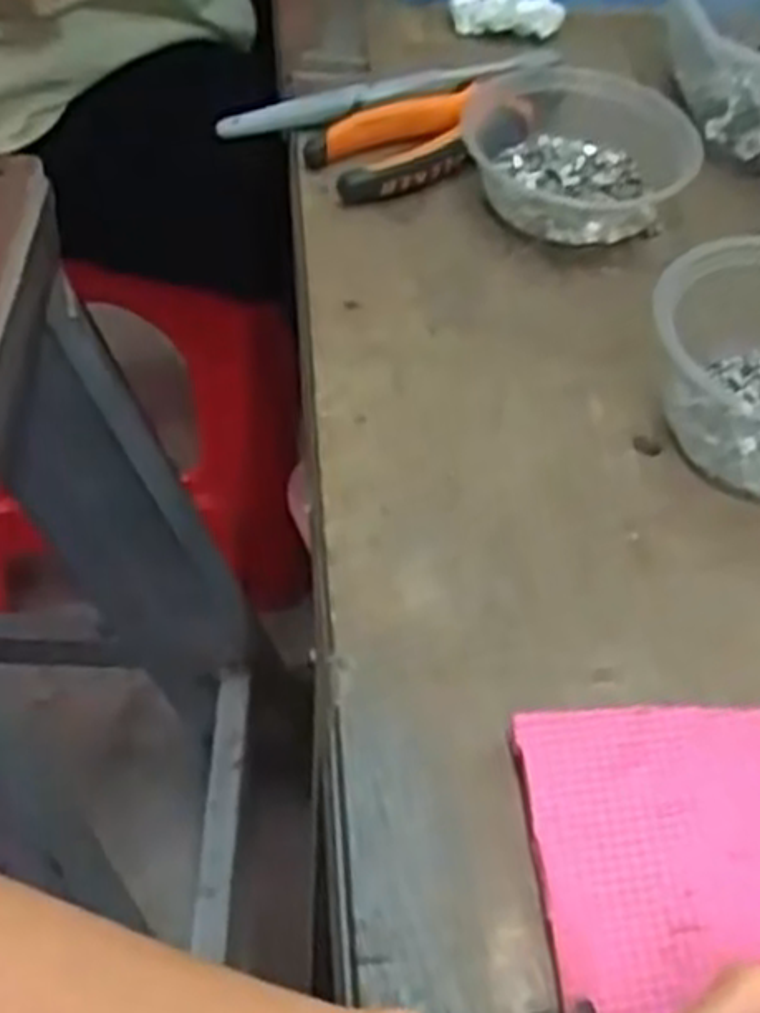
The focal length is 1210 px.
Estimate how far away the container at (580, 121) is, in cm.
61.0
